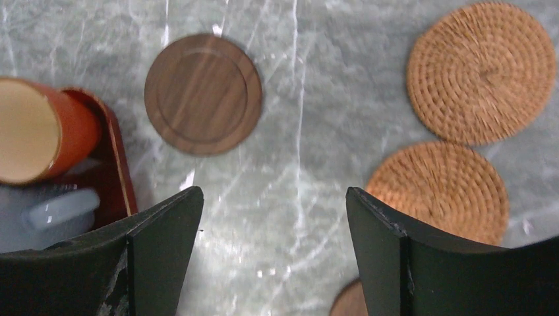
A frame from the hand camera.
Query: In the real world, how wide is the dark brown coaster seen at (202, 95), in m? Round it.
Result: It's about 0.09 meters across.
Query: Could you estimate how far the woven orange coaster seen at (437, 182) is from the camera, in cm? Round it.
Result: 21 centimeters, roughly.
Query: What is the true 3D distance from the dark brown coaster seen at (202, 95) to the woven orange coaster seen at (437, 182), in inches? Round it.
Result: Roughly 7 inches.
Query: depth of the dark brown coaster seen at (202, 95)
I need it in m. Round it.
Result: 0.21 meters or so.
